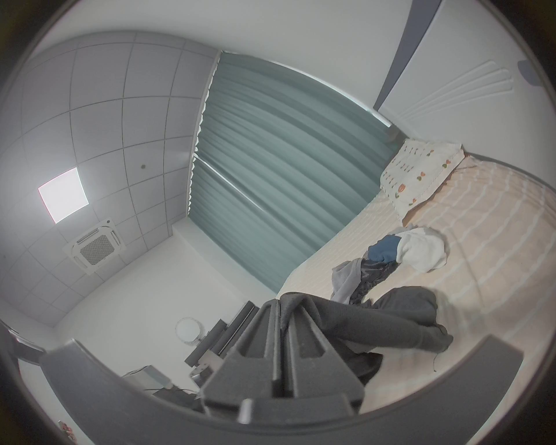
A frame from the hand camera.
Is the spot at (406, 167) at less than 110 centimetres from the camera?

yes

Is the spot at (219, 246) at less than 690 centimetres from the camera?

yes

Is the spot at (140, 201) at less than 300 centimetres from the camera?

yes

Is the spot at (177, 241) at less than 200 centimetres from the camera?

no

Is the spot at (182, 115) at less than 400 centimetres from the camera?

yes

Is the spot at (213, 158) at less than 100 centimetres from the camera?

no

